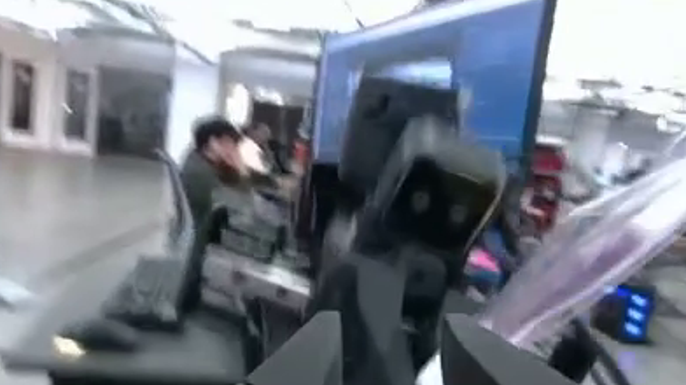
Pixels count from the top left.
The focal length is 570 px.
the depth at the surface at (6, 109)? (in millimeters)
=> 4322
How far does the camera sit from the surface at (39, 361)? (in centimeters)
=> 78.5
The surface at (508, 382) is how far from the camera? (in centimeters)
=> 7.4
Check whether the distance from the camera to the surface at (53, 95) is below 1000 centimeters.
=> yep
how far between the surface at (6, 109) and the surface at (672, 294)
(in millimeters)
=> 5732
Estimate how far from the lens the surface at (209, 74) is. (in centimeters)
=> 445.9
